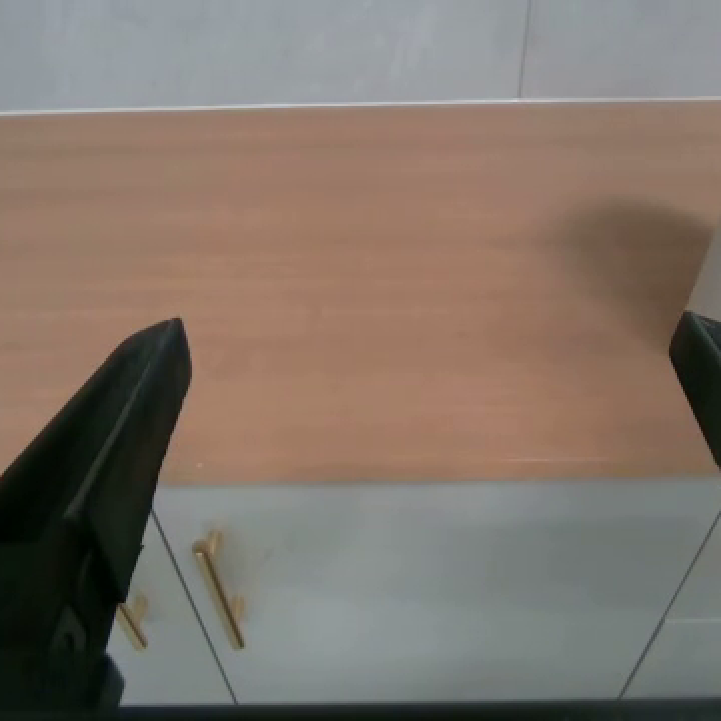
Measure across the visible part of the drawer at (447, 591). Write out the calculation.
Actual size ≈ 39.5 cm
Opposite edges: (192, 596), (675, 587)
Size in the image = √((675 − 192)² + (596 − 587)²) = 483 px
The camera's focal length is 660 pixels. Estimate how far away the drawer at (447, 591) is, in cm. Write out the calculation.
Depth = focal length × actual size / size in the image = 660 × 39.5 / 483 = 54.0 cm
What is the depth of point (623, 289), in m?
0.530
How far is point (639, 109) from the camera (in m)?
0.846
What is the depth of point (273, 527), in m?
0.454
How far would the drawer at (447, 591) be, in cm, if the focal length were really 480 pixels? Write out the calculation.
Depth = focal length × actual size / size in the image = 480 × 39.5 / 483 = 39.3 cm
